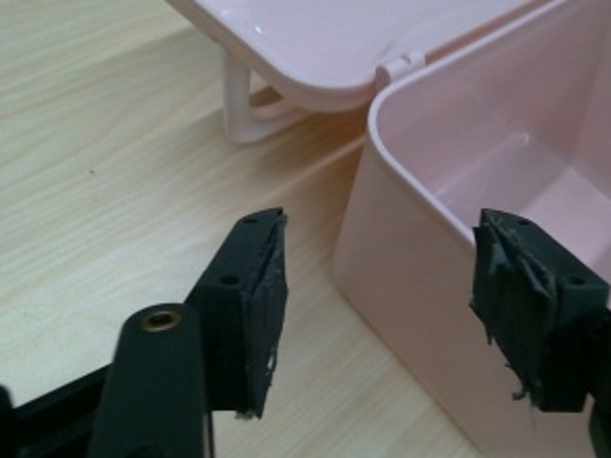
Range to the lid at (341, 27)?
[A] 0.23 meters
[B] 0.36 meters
[A] 0.23 meters
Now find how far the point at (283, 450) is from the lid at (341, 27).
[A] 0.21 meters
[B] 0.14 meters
[A] 0.21 meters
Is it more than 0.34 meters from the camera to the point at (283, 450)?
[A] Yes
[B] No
[B] No
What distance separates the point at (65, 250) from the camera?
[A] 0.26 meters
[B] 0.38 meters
[A] 0.26 meters
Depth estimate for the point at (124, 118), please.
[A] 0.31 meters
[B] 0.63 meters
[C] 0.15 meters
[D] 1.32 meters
[A] 0.31 meters
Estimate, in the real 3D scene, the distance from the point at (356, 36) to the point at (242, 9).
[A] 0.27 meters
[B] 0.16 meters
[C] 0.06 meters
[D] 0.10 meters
[C] 0.06 meters
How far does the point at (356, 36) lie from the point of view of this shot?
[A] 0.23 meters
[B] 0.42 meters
[A] 0.23 meters
